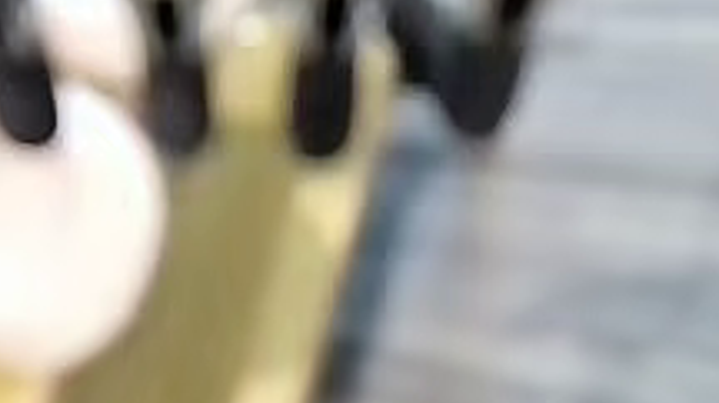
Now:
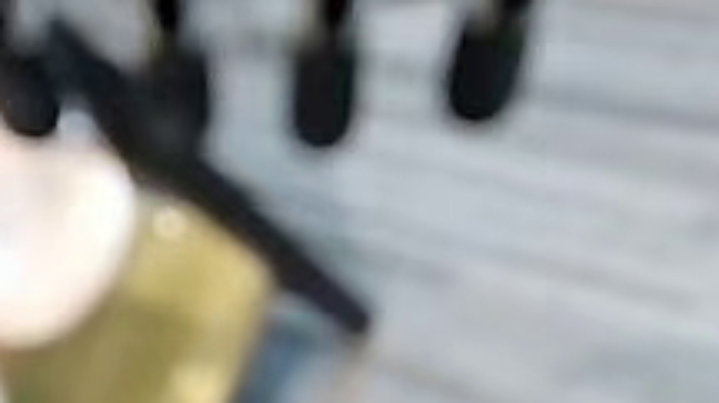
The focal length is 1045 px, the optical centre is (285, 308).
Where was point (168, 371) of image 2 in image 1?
[283, 189]
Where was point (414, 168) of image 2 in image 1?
out of view
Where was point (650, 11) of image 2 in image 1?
out of view
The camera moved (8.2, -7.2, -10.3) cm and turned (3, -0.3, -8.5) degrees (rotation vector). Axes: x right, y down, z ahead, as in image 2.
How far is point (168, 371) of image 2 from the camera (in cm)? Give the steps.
In image 1: (283, 189)
Lens distortion: small
Without the rotation = (283, 189) rotated by (-3, 0.3, 8.5) degrees = (302, 245)
Parallax in x = 302 - 168 = 134 px
Pixels from centre = 302 - 285 = 17 px
Depth = (focal length * move right - pixels from centre * move ahead) / parallax = (1045 * 8.2 - 17 * (-10.3)) / 134 = (8569 - (-175.1)) / 134 = 8744.1 / 134 = 65.3 cm
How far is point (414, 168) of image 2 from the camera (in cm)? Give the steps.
In image 1: out of view, so can't triangulate
Depth: about 77.3 cm
